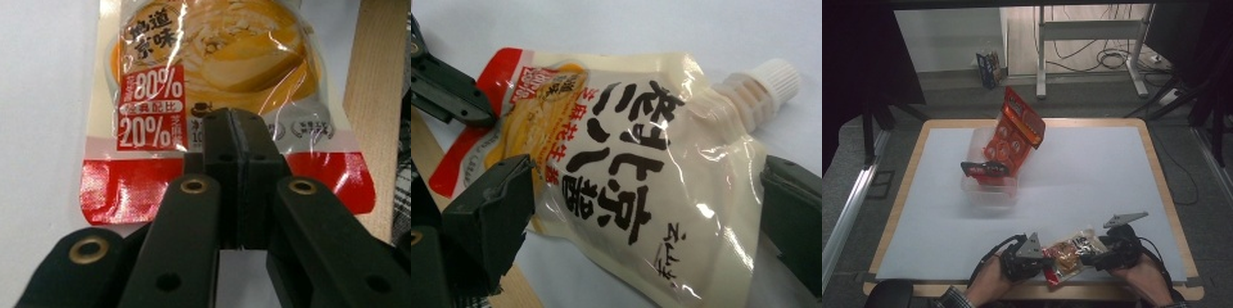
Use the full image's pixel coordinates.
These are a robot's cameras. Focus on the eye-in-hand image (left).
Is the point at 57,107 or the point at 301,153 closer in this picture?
the point at 301,153

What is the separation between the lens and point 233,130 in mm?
91

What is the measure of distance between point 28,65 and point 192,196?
0.325ft

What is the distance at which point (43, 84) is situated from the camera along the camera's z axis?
4.91 inches

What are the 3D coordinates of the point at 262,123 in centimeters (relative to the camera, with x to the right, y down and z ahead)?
(1.7, -0.9, 9.7)

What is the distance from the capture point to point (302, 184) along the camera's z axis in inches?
3.03

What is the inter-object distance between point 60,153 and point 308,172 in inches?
3.29

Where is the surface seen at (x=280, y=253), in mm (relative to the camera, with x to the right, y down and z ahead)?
(19, 25, 81)

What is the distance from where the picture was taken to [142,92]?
0.320 feet

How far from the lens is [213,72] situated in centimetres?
10.0

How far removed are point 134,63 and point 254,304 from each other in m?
0.083

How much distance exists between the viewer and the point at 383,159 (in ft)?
0.441

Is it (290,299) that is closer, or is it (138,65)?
(290,299)

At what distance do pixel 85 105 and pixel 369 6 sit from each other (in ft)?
0.517

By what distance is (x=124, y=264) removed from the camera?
62mm

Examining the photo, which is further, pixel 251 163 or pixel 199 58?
pixel 199 58

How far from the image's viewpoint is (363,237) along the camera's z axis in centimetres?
6.0

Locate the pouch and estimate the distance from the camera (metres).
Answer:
(220, 50), 0.101 metres
